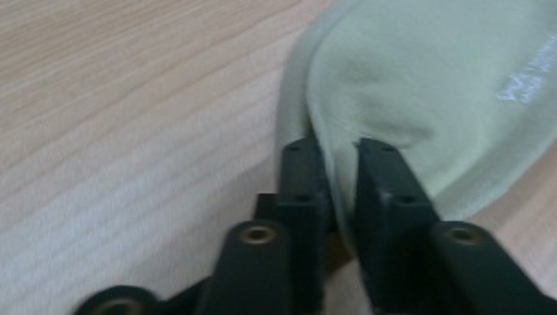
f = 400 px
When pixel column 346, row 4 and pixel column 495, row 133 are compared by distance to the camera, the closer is pixel column 495, row 133.
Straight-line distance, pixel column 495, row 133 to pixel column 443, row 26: 41 millimeters.
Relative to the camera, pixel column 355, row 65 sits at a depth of 115 millimeters.
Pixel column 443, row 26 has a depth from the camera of 127 millimeters.
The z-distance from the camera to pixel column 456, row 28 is 127 millimeters.
